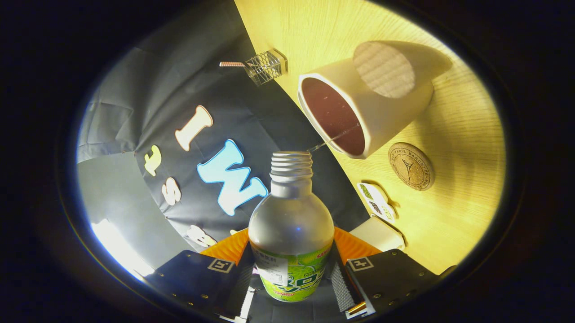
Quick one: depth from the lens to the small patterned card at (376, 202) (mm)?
approx. 329 mm
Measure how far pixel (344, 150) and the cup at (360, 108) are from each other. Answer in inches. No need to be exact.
approx. 2 in
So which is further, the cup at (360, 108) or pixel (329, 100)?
pixel (329, 100)
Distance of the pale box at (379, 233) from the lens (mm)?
approx. 333 mm
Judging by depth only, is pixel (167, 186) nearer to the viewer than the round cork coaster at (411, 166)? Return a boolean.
false
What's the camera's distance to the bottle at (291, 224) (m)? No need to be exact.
approx. 0.08 m
